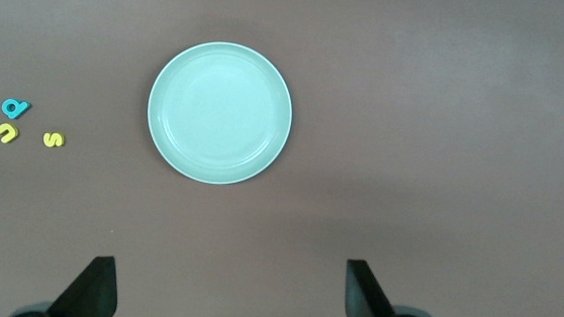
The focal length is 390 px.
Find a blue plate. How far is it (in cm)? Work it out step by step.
Location: (220, 101)
Edge pixels: (148, 113), (291, 113)
Apparent size = 291 - 148 = 143 px
Physical size ≈ 19.8 cm
Distance = focal length × physical size / apparent size = 390 × 19.8 / 143 = 54.0 cm
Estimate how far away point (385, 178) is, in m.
0.601
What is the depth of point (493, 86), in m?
0.598
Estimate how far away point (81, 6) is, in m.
0.528
